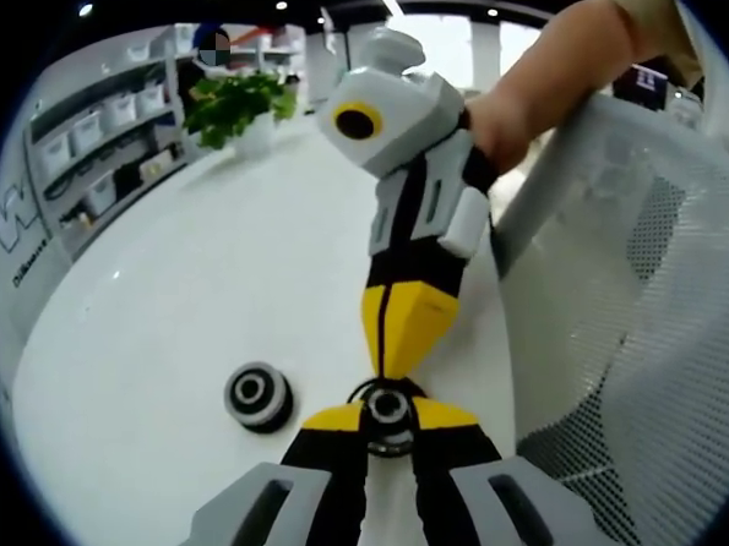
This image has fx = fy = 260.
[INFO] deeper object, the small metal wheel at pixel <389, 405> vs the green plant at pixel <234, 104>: green plant
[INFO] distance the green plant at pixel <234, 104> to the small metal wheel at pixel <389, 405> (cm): 77.6
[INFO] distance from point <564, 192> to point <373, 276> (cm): 18.9
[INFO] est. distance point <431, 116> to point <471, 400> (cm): 16.0
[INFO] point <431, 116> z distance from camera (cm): 11.3
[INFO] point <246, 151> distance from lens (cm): 67.1
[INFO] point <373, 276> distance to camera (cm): 15.0
